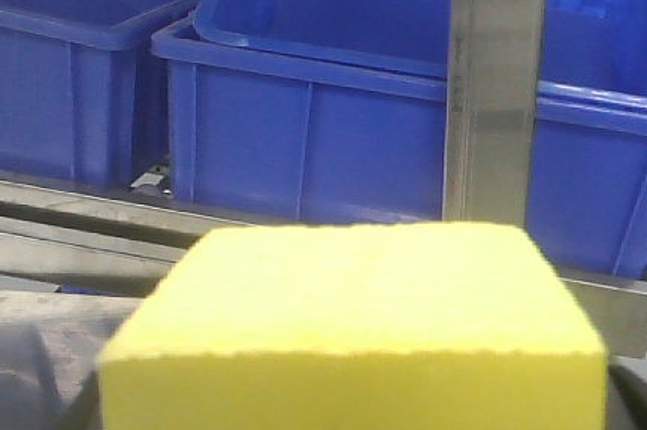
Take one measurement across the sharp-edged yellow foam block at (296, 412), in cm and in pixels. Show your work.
Real span ≈ 5.3 cm
Opposite edges: (103, 412), (602, 412)
Apparent span = 602 - 103 = 499 px
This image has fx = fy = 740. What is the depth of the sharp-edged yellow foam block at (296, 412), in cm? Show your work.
Depth = focal length × real span / apparent span = 740 × 5.3 / 499 = 7.9 cm
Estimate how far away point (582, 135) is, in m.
0.610
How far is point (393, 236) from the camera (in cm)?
10.8
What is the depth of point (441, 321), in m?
0.080
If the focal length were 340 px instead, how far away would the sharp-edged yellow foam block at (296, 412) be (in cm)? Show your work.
Depth = focal length × real span / apparent span = 340 × 5.3 / 499 = 3.6 cm
